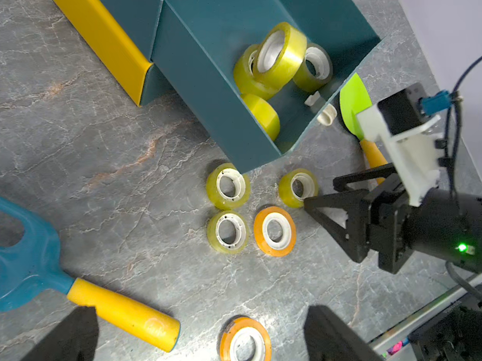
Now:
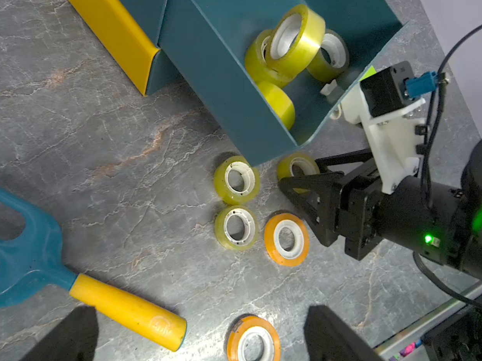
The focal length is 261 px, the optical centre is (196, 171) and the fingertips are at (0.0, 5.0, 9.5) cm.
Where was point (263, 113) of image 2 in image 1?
[249, 124]
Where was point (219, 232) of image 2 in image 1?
[211, 237]
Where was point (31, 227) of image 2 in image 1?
[30, 234]
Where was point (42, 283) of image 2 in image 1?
[41, 288]
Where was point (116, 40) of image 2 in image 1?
[111, 53]
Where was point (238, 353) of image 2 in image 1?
[230, 354]
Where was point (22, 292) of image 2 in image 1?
[21, 297]
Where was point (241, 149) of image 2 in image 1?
[231, 156]
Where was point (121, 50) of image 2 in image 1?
[116, 63]
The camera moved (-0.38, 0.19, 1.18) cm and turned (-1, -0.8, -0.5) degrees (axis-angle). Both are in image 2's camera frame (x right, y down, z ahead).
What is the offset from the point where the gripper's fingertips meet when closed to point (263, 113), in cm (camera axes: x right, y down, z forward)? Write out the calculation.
Same point in image 1: (249, 124)
Lens distortion: small
With the camera's turn undone = (249, 124) rotated by (1, 0.8, 0.5) degrees = (253, 120)
Disparity in x = 253 - 263 = -10 px
Pixels from centre = 253 - 196 = 57 px
Depth = (focal length × move right - pixels from centre × move ahead) / disparity = (261 × (-0.38) - 57 × 1.18) / (-10) = (-99.18 - 67.26) / (-10) = -166.44 / (-10) = 16.6 cm
Right of the camera ≈ 4.3 cm
Down from the camera ≈ -3.5 cm
Offset = (right, down, depth) - fingertips = (4.3, -3.5, 16.6) - (0.0, 5.0, 9.5) = (4.3, -8.5, 7.1) cm
Between the fingers? no
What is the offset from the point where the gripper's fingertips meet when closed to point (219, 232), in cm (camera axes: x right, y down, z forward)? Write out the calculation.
Same point in image 1: (211, 237)
Lens distortion: small
With the camera's turn undone = (211, 237) rotated by (1, 0.8, 0.5) degrees = (214, 232)
Disparity in x = 214 - 219 = -5 px, too small to triangulate
Estimated depth ≈ 26.6 cm
Right of the camera ≈ 2.4 cm
Down from the camera ≈ 5.8 cm
Offset = (right, down, depth) - fingertips = (2.4, 5.8, 26.6) - (0.0, 5.0, 9.5) = (2.4, 0.8, 17.1) cm
Between the fingers? no
